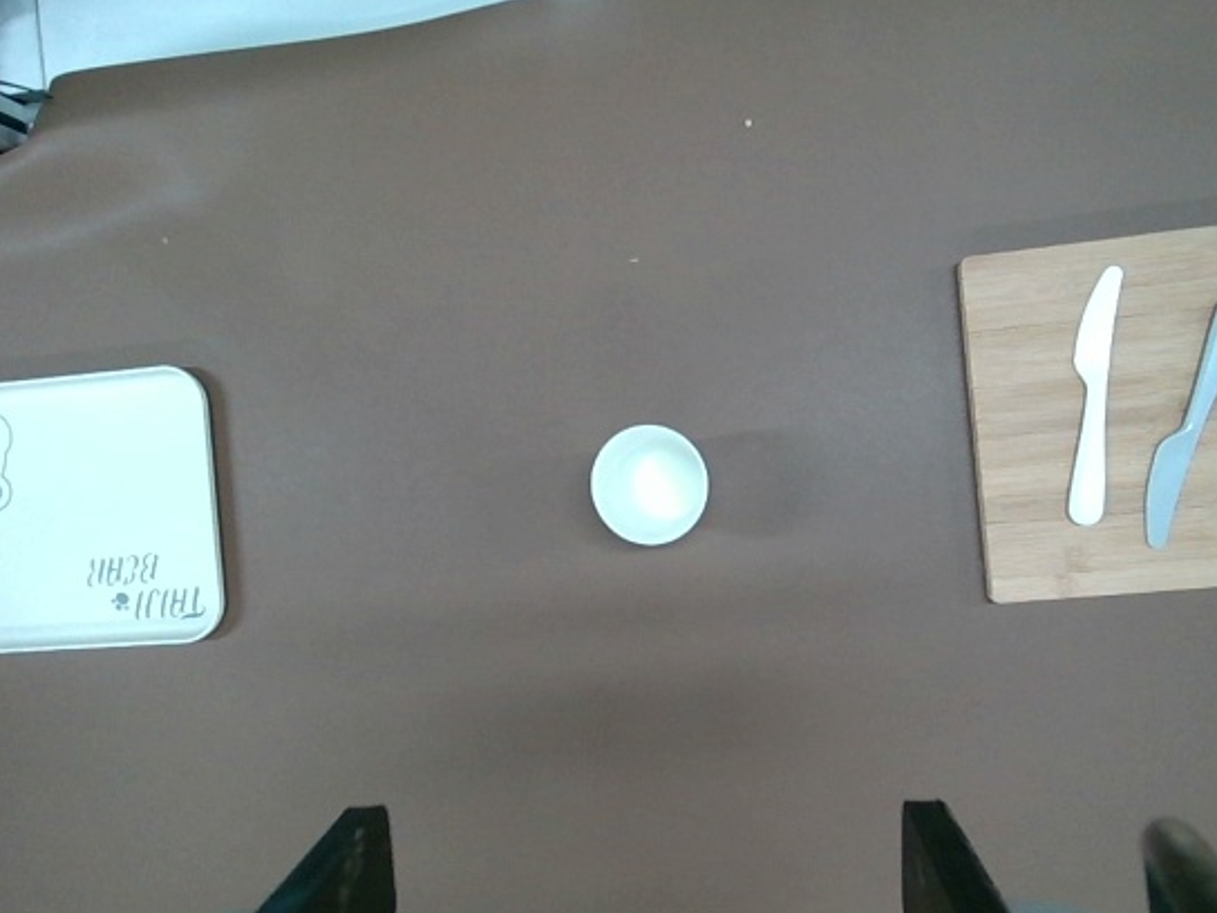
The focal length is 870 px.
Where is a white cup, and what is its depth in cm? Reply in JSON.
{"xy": [649, 475], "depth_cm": 57.4}
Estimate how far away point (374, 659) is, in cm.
67.2
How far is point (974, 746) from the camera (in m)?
0.611
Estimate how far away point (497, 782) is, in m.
0.661
